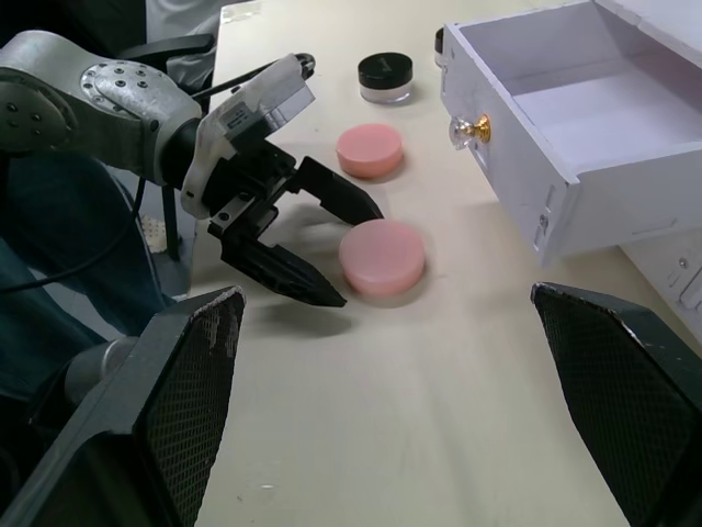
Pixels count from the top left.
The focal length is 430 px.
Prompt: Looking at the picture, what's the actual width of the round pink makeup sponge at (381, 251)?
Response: approximately 5.4cm

